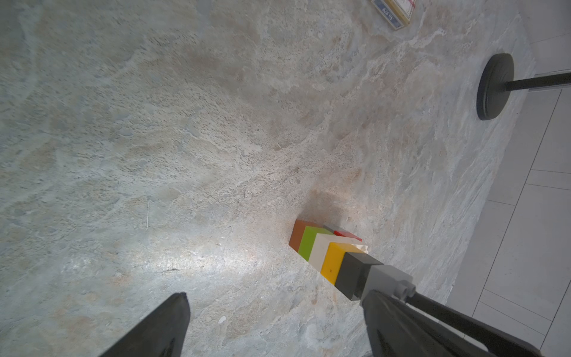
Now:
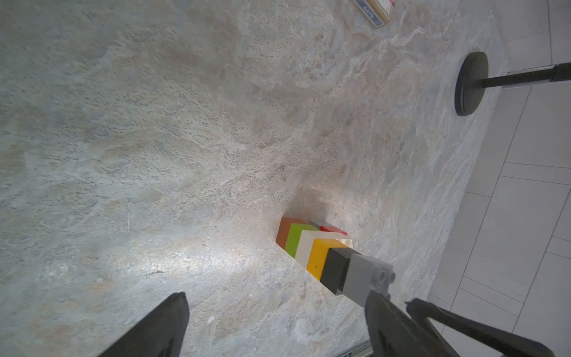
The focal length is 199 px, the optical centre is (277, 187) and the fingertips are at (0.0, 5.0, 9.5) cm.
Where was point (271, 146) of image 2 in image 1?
[286, 148]
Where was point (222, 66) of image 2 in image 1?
[240, 69]
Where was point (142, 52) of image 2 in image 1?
[165, 55]
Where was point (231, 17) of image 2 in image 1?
[250, 21]
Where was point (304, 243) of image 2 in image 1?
[319, 247]
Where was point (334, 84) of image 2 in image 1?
[350, 87]
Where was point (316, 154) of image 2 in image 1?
[331, 157]
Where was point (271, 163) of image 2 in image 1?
[286, 165]
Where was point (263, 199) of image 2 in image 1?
[276, 201]
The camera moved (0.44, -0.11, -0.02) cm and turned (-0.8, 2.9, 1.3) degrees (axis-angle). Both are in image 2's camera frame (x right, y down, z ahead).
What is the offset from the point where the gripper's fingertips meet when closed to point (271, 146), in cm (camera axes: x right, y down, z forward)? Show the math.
Match in image 1: (286, 148)
Lens distortion: small
With the camera's turn undone = (286, 148) rotated by (0.8, -2.9, -1.3) degrees = (275, 145)
Shift in x = 275 - 271 = 4 px, too small to triangulate
Depth ≈ 20.5 cm
Right of the camera ≈ -0.6 cm
Down from the camera ≈ -4.0 cm
From the fingertips = (right, down, depth) - fingertips = (-0.6, -4.0, 20.5) - (0.0, 5.0, 9.5) = (-0.6, -9.0, 11.0) cm
Would the fingertips close on that exact spot? no
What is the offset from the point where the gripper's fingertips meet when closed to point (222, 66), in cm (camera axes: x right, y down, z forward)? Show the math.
Match in image 1: (240, 69)
Lens distortion: small
With the camera's turn undone = (240, 69) rotated by (0.8, -2.9, -1.3) degrees = (226, 65)
Shift in x = 226 - 222 = 4 px, too small to triangulate
Depth ≈ 16.4 cm
Right of the camera ≈ -4.5 cm
Down from the camera ≈ -9.3 cm
From the fingertips = (right, down, depth) - fingertips = (-4.5, -9.3, 16.4) - (0.0, 5.0, 9.5) = (-4.5, -14.3, 6.9) cm
Would the fingertips close on that exact spot? no
